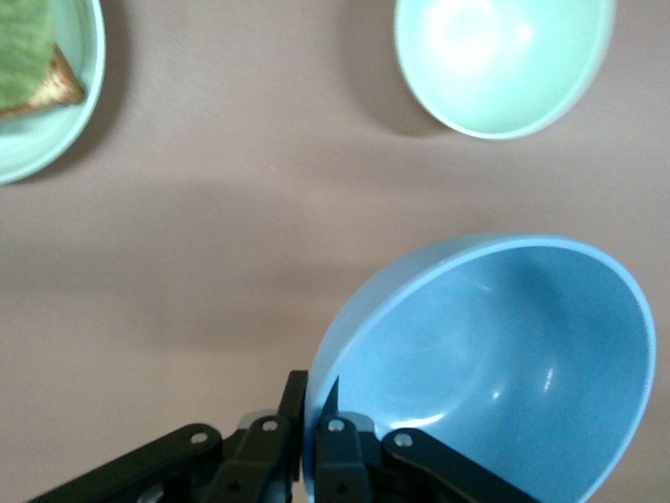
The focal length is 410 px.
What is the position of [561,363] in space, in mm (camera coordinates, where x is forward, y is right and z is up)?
(166, 92, -44)

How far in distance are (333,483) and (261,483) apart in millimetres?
16

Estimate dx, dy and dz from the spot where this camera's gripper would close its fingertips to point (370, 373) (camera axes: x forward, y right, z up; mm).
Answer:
(5, 24, 13)

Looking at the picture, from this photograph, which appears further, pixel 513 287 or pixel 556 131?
pixel 556 131

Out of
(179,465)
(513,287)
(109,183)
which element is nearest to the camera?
(179,465)

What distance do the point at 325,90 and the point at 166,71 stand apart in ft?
0.359

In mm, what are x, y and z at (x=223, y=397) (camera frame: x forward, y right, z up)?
(361, -103, -126)

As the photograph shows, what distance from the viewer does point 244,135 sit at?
296mm

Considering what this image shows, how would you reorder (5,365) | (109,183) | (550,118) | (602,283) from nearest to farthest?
(602,283) < (550,118) < (109,183) < (5,365)

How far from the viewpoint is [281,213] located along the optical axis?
31.7 cm

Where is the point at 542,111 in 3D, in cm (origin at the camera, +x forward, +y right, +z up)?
(27.1, 13.8, 9.7)

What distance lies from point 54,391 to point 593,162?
492mm

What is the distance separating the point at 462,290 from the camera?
16.7 cm

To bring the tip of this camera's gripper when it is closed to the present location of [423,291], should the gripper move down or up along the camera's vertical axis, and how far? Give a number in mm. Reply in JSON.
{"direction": "up", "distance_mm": 48}

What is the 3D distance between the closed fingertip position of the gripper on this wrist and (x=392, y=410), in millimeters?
37

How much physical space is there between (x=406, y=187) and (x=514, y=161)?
9.2 cm

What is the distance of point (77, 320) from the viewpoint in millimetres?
322

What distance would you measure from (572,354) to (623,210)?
0.262 metres

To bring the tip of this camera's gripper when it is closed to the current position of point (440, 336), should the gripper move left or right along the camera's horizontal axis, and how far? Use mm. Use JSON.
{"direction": "right", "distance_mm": 54}

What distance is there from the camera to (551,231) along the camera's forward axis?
35.4 cm

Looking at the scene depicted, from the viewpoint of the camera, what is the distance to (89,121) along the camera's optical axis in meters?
0.279

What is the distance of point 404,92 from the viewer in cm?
30.1

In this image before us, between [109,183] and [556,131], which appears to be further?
[556,131]

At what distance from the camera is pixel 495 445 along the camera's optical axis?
17.4 cm

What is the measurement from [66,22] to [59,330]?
224mm

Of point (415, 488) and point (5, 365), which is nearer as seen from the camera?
point (415, 488)

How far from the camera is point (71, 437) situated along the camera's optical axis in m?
0.354
